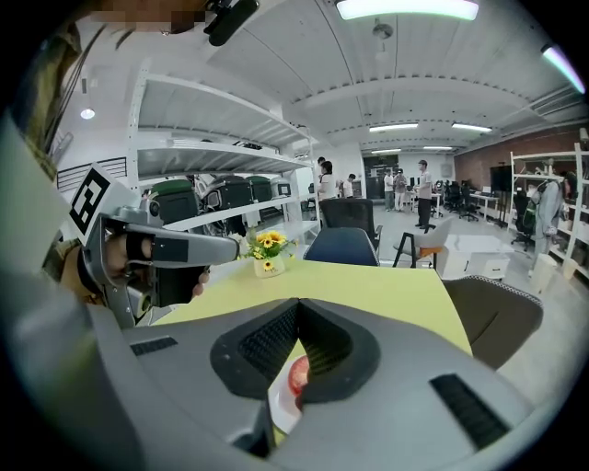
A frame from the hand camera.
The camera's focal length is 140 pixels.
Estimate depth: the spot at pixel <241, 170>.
~1.50 meters
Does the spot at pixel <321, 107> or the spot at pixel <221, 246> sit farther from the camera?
the spot at pixel <321, 107>
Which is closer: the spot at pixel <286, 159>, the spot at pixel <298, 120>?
the spot at pixel <286, 159>
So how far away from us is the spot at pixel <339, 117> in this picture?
~2.86 meters
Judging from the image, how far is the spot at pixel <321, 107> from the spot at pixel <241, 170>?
~2.48 meters
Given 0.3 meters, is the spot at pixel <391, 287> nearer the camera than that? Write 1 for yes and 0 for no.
0
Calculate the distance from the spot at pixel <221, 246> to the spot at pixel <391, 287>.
~0.47 meters
